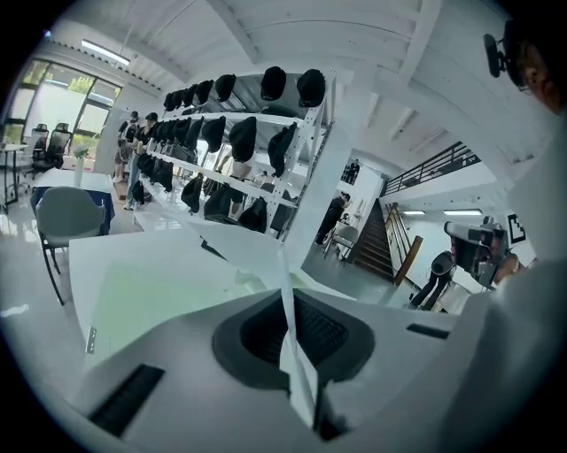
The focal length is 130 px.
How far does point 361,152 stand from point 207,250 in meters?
7.674

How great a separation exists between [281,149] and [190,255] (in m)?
0.545

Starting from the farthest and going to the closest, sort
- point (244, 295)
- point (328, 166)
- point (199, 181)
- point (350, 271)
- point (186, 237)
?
point (350, 271) → point (328, 166) → point (199, 181) → point (186, 237) → point (244, 295)

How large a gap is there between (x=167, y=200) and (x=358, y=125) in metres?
1.866

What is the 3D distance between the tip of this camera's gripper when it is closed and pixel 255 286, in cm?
27.9

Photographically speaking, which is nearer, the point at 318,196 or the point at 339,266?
the point at 318,196

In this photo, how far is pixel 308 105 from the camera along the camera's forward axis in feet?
1.827

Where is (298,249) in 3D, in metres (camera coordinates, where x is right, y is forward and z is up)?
(0.104, 1.130, -0.229)

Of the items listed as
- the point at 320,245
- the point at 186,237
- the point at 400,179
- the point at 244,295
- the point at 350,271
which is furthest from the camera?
the point at 400,179

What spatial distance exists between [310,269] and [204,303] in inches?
77.90

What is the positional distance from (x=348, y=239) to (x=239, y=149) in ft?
7.499

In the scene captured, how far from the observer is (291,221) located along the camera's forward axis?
1121mm

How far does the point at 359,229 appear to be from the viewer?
2.745 meters

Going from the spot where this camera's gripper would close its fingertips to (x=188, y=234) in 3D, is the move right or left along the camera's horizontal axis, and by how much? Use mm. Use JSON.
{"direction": "left", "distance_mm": 397}

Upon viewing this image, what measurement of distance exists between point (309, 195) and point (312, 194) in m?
0.026

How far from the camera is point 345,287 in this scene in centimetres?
184.9

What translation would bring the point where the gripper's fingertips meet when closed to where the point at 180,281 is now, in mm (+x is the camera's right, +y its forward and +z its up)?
(-260, 144, -86)

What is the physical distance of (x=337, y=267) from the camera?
243.8 cm

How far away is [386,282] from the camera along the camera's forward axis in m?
2.475

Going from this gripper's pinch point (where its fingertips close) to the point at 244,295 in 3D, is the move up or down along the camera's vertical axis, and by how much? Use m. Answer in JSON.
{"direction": "down", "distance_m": 0.134}

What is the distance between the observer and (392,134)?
4.473 metres

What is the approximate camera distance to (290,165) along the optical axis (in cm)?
62.0

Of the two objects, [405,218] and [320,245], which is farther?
[405,218]

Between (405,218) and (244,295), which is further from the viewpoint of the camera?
(405,218)

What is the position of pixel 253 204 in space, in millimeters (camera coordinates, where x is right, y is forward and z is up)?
(-159, 645, 93)

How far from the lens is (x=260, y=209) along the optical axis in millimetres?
641

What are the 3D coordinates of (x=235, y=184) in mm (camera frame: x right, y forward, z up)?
(-283, 701, 218)
